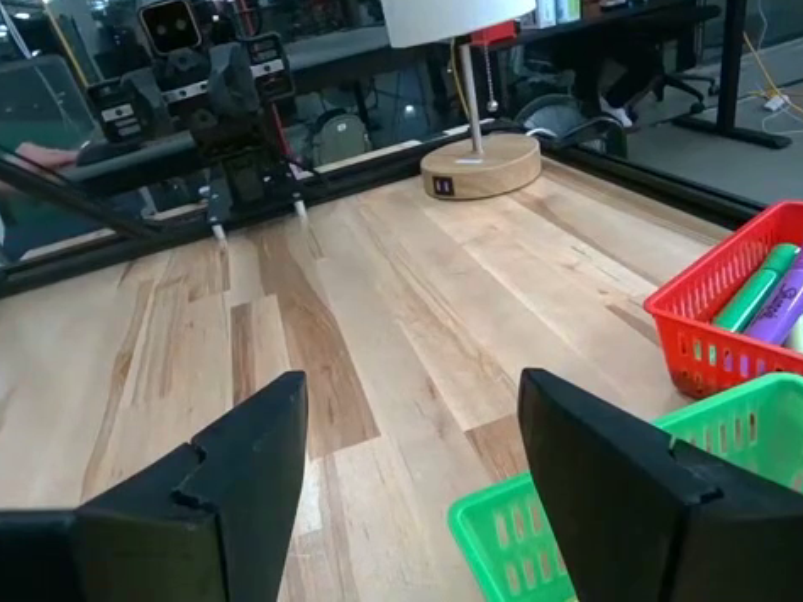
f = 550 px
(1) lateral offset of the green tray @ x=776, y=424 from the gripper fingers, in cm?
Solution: 15.3 cm to the right
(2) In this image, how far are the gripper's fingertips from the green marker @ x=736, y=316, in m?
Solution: 0.270 m
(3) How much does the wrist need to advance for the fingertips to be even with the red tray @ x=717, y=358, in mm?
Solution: 142 mm
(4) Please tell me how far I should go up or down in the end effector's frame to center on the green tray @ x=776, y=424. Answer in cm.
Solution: 7.0 cm down
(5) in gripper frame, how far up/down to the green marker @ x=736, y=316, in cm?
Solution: 6.0 cm down
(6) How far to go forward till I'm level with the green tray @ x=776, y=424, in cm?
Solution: 9.2 cm
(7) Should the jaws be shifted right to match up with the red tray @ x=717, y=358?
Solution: Yes
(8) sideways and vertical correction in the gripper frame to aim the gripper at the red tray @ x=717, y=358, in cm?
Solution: 15.7 cm to the right, then 6.5 cm down
